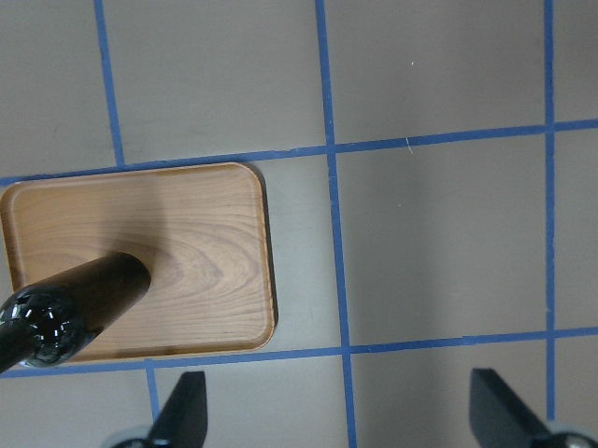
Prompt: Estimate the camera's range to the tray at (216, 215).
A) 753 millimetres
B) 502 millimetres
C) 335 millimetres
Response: B

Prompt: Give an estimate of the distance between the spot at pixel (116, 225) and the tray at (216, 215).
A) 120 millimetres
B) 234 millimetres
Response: A

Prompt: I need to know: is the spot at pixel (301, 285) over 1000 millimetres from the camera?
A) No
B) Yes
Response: A

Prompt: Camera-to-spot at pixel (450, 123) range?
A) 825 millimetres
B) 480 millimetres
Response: B

